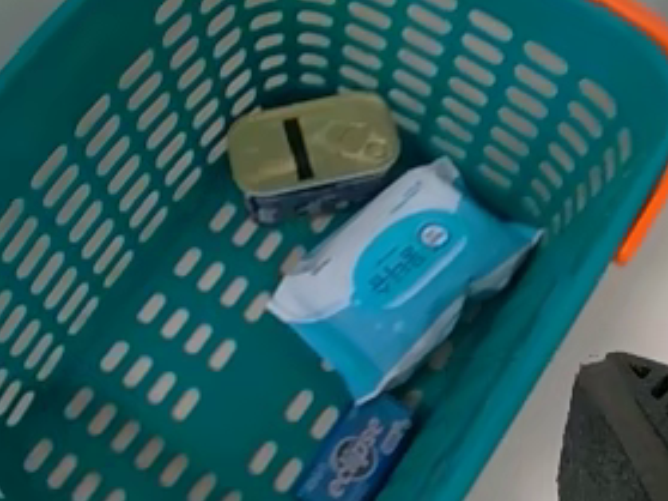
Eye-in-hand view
The gold-topped tin at (314, 145) is at a depth of 56.7 centimetres.
The camera depth at the white-and-blue wet wipes pack at (405, 274) is 53.3 centimetres.
The range from the camera to the small dark-blue packet at (357, 461) is 51.4 centimetres.
The distance between the lens and the point at (15, 185) is 43.7 centimetres.
Measured from the camera, the closer of the point at (341, 209) and the point at (171, 46) is the point at (171, 46).
The real-world distance between the small dark-blue packet at (357, 461) and the white-and-blue wet wipes pack at (405, 274) is approximately 10.8 centimetres.
